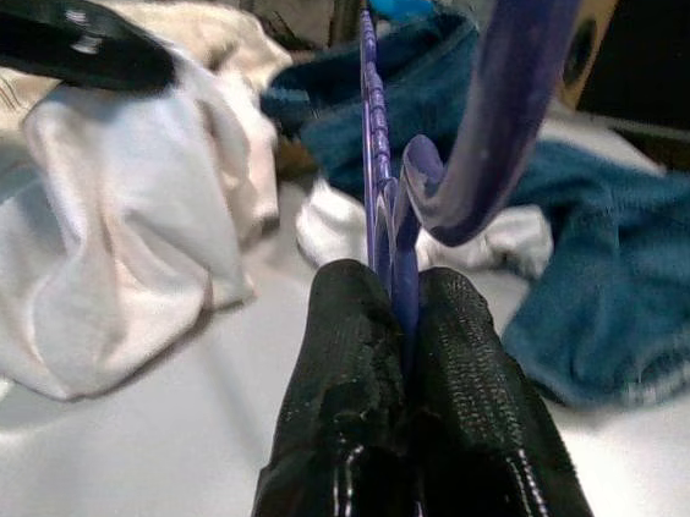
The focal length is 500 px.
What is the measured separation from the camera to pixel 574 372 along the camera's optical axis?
0.243 metres

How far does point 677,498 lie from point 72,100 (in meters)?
0.307

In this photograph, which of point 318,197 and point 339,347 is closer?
point 339,347

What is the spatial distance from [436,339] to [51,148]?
0.193 meters

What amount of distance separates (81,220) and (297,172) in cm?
20.8

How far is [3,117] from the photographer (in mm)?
333

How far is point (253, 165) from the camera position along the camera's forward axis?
1.027ft

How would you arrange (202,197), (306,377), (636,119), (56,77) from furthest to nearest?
(636,119), (202,197), (56,77), (306,377)

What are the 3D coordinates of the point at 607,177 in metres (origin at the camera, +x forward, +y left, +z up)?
(0.379, -0.207, 0.063)

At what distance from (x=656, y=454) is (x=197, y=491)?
0.206 metres

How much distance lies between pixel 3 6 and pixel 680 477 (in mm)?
332

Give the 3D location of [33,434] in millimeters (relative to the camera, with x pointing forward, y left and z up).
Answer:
(192, 119, -67)

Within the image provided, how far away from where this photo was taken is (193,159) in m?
0.226

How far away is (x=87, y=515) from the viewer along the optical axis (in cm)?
17.1

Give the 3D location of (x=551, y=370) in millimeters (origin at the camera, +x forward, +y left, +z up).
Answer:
(242, -103, -56)

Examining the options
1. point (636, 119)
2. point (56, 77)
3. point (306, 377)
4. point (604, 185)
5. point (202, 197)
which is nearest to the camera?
point (306, 377)

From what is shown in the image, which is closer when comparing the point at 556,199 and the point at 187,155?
the point at 187,155

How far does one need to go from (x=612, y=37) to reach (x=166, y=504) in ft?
2.796

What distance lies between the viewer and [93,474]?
0.183 metres

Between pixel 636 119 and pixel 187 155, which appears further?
pixel 636 119

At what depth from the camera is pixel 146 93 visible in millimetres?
213

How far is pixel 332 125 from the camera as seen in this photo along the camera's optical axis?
321 millimetres

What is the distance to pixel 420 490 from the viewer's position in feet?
0.198
